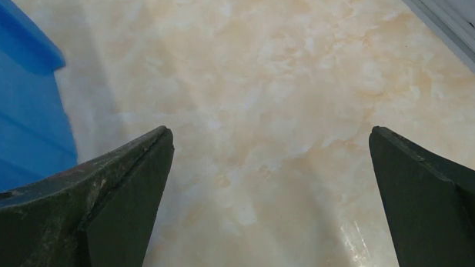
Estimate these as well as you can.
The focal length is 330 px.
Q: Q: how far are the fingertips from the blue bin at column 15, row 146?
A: Approximately 125 mm.
